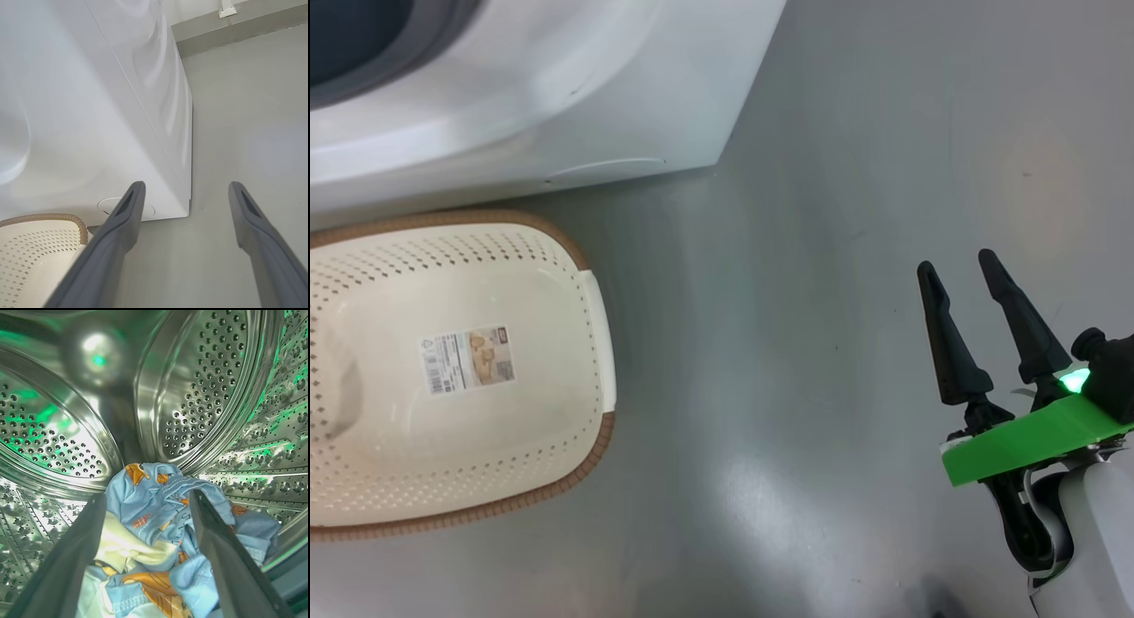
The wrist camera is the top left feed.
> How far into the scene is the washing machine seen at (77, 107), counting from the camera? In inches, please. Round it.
9
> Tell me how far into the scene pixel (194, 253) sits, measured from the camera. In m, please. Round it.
0.38
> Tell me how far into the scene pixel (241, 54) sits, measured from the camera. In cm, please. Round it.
77
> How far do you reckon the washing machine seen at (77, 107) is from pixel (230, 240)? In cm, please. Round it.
33
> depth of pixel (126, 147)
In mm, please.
263
